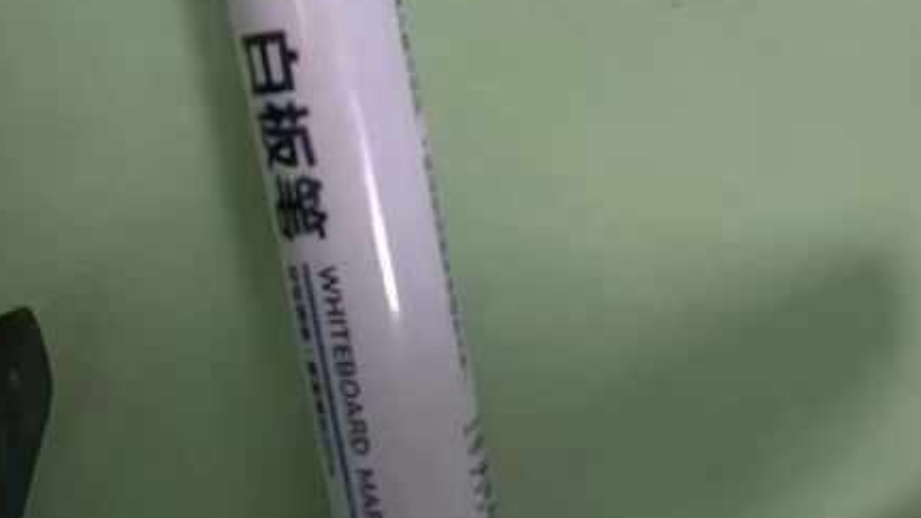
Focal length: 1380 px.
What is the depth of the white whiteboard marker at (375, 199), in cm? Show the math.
Actual span ≈ 1.4 cm
Edges: (276, 219), (431, 188)
Span in pixels = √((431 − 276)² + (219 − 188)²) = 158 px
Distance from the camera = focal length × actual span ÷ span in pixels = 1380 × 1.4 ÷ 158 = 12.2 cm
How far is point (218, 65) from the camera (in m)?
0.134
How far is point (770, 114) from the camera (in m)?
0.141
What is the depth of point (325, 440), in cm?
13.1
